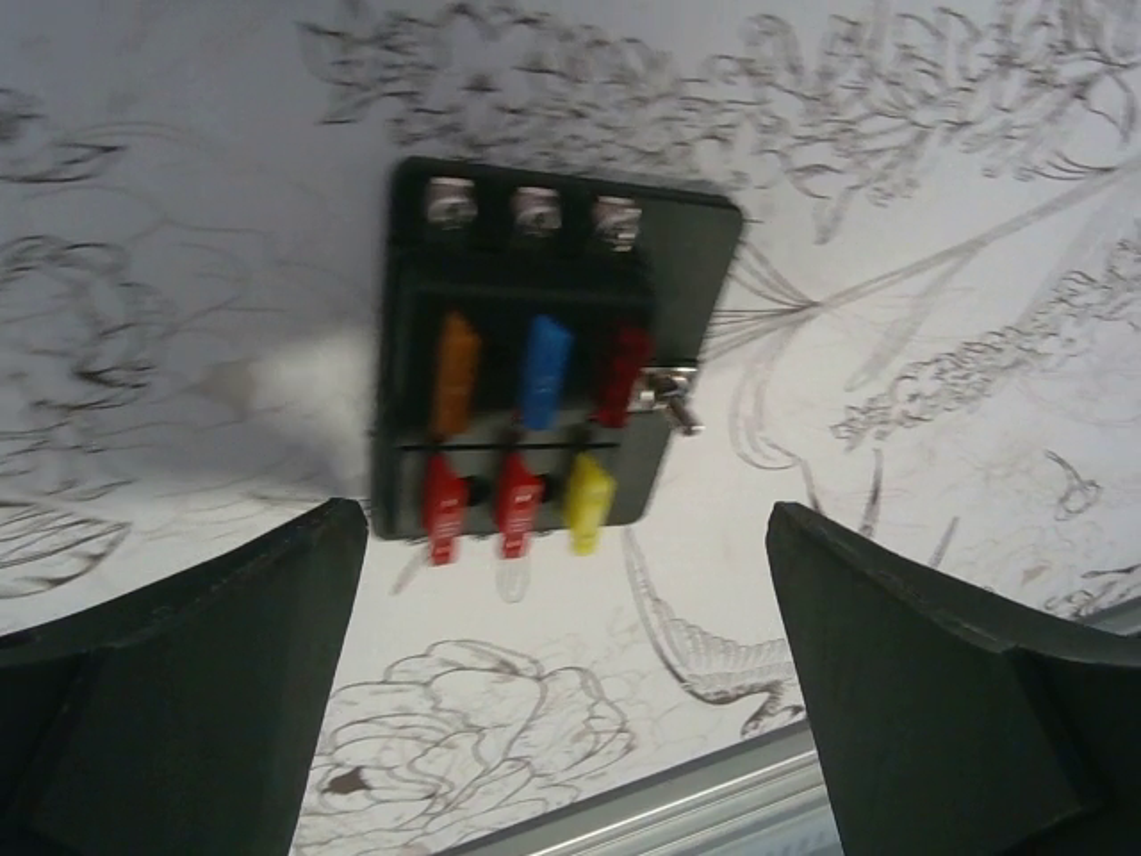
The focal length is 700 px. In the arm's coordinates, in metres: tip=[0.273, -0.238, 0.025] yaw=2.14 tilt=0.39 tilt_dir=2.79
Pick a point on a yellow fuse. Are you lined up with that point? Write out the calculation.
Yellow fuse: at (592, 485)
Going straight down, the gripper lands at: (542, 514)
Gap right in the picture ≈ 0.010 m
Gap up in the picture ≈ 0.010 m
Picture right, in the arm's axes = (cos(yaw), sin(yaw)) = (cos(2.14), sin(2.14)) = (-0.539, 0.842)
Picture up, in the arm's axes = (-sin(yaw), cos(yaw)) = (-0.842, -0.539)
Move = gap right × picture right + gap up × picture up = 0.010 × (-0.539, 0.842) + 0.010 × (-0.842, -0.539) = (-0.014, 0.003) m
Target = tip + move = (0.273, -0.238) + (-0.014, 0.003) = (0.259, -0.235) m
Distance to move = √((-0.014)² + 0.003²) = 0.014 m
Lined up (within 0.02 m)? 0.014 < 0.02, so yes
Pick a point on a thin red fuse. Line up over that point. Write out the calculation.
Thin red fuse: at (446, 491)
Going straight down, the gripper lands at: (542, 514)
Gap right in the picture ≈ -0.019 m
Gap up in the picture ≈ 0.015 m
Picture right, in the arm's axes = (cos(yaw), sin(yaw)) = (cos(2.14), sin(2.14)) = (-0.539, 0.842)
Picture up, in the arm's axes = (-sin(yaw), cos(yaw)) = (-0.842, -0.539)
Move = gap right × picture right + gap up × picture up = -0.019 × (-0.539, 0.842) + 0.015 × (-0.842, -0.539) = (-0.002, -0.024) m
Target = tip + move = (0.273, -0.238) + (-0.002, -0.024) = (0.271, -0.262) m
Distance to move = √((-0.002)² + (-0.024)²) = 0.024 m
Lined up before the move (within 0.02 m)? 0.024 ≥ 0.02, so no
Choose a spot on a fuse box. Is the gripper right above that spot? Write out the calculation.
Fuse box: at (548, 302)
Going straight down, the gripper lands at: (542, 514)
Gap right in the picture ≈ 0.003 m
Gap up in the picture ≈ 0.051 m
Picture right, in the arm's axes = (cos(yaw), sin(yaw)) = (cos(2.14), sin(2.14)) = (-0.539, 0.842)
Picture up, in the arm's axes = (-sin(yaw), cos(yaw)) = (-0.842, -0.539)
Move = gap right × picture right + gap up × picture up = 0.003 × (-0.539, 0.842) + 0.051 × (-0.842, -0.539) = (-0.045, -0.025) m
Target = tip + move = (0.273, -0.238) + (-0.045, -0.025) = (0.228, -0.263) m
Distance to move = √((-0.045)² + (-0.025)²) = 0.051 m
Lined up (within 0.02 m)? 0.051 ≥ 0.02, so no
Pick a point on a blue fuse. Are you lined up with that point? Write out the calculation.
Blue fuse: at (548, 343)
Going straight down, the gripper lands at: (542, 514)
Gap right in the picture ≈ 0.000 m
Gap up in the picture ≈ 0.046 m
Picture right, in the arm's axes = (cos(yaw), sin(yaw)) = (cos(2.14), sin(2.14)) = (-0.539, 0.842)
Picture up, in the arm's axes = (-sin(yaw), cos(yaw)) = (-0.842, -0.539)
Move = gap right × picture right + gap up × picture up = 0.000 × (-0.539, 0.842) + 0.046 × (-0.842, -0.539) = (-0.039, -0.025) m
Target = tip + move = (0.273, -0.238) + (-0.039, -0.025) = (0.234, -0.263) m
Distance to move = √((-0.039)² + (-0.025)²) = 0.046 m
Lined up (within 0.02 m)? 0.046 ≥ 0.02, so no
